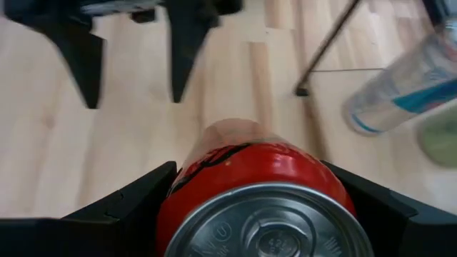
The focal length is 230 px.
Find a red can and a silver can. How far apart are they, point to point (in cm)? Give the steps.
Red can: at (258, 203), depth: about 5.9 cm
Silver can: at (267, 220), depth: about 5.9 cm
Offset in the image plane: about 0.5 cm
Depth offset = 5.9 - 5.9 = 0.0 cm
Straight-line distance = sqrt(offset in the image plane^2 + depth offset^2) = sqrt(0.5^2 + 0.0^2) = 0.5 cm
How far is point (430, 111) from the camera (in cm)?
27.6
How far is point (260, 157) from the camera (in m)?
0.064
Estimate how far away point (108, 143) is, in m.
0.277
